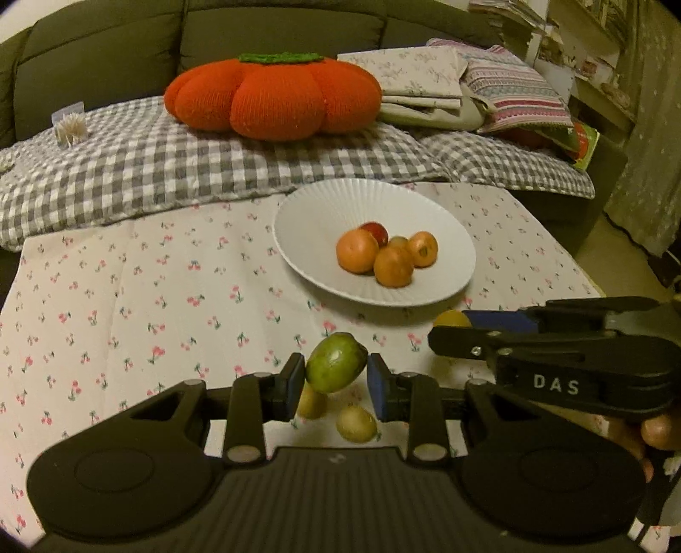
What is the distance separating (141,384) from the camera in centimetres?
21.0

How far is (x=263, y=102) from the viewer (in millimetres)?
344

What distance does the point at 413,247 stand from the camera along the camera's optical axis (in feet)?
1.007

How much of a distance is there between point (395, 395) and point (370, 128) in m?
0.525

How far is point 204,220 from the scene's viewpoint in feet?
1.179

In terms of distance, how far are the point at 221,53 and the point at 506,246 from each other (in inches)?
32.72

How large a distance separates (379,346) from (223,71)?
418 millimetres

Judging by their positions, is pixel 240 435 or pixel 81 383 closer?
pixel 240 435

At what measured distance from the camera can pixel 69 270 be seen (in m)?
0.275

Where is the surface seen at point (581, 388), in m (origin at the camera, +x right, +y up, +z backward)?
(0.097, -0.041, -0.093)

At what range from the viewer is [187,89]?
34.3 centimetres

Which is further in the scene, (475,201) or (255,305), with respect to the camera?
(475,201)

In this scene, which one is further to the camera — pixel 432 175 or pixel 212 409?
pixel 432 175

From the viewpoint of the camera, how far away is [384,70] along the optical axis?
0.604 metres

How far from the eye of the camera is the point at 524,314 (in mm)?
177

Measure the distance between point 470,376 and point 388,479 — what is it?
0.228 metres

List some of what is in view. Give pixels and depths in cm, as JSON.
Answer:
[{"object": "checked grey blanket", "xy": [170, 161], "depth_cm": 35.6}, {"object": "red pumpkin-shaped cushion", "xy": [272, 95], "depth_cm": 34.6}, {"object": "white ribbed plate", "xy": [310, 221], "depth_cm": 33.9}, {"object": "green oval fruit", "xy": [336, 362], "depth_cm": 14.4}]

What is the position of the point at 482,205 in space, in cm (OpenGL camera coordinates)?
(23.5, 13.0, -46.1)
